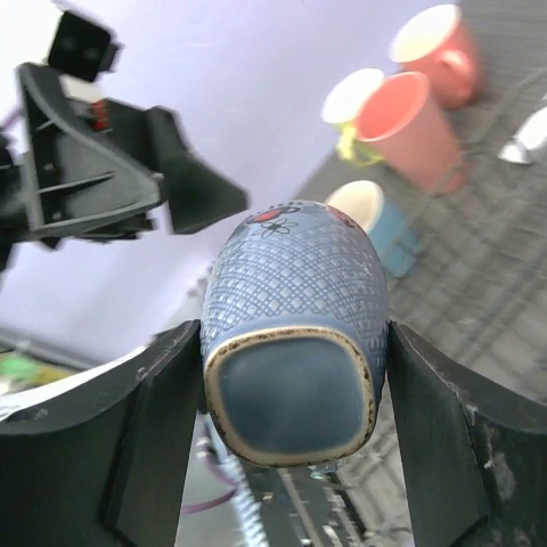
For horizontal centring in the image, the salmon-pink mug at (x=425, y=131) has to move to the left.
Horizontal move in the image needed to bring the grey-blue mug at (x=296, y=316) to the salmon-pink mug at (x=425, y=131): right.
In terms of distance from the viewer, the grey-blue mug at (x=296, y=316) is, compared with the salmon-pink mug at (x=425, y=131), closer.
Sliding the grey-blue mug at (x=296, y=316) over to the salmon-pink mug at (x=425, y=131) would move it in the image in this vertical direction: up.
